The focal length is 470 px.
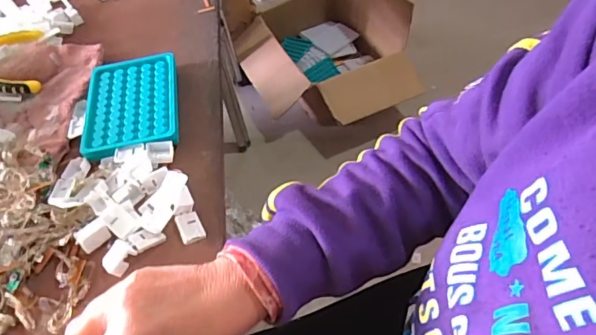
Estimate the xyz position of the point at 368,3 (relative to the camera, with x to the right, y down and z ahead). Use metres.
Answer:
(0.203, -0.481, 1.409)

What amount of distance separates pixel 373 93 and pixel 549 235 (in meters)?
1.080

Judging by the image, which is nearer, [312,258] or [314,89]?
[312,258]

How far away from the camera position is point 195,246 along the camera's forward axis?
391mm

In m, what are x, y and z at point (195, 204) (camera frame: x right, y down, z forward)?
(-0.091, 0.033, 0.410)

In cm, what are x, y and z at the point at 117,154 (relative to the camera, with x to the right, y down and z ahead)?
(-17.5, -1.3, 44.2)

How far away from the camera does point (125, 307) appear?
28.6 centimetres

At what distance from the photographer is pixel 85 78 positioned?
0.520 m

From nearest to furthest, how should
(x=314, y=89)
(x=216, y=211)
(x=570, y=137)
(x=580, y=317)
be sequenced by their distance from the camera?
1. (x=580, y=317)
2. (x=570, y=137)
3. (x=216, y=211)
4. (x=314, y=89)

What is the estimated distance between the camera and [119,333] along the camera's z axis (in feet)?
0.917

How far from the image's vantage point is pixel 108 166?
1.452 ft

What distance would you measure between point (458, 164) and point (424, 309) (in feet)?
0.343

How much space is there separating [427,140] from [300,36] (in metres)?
1.264

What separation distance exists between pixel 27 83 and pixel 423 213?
44.1 cm

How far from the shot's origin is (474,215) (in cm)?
32.8

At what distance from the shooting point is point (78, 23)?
59.9 centimetres

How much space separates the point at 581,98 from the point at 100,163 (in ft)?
1.263

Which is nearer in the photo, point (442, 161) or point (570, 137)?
point (570, 137)

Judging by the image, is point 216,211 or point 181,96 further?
point 181,96

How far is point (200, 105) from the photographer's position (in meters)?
0.498

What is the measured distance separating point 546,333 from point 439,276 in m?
0.092

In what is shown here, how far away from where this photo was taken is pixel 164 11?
23.37 inches

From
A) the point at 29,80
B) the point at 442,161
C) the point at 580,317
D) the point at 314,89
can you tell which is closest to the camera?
the point at 580,317
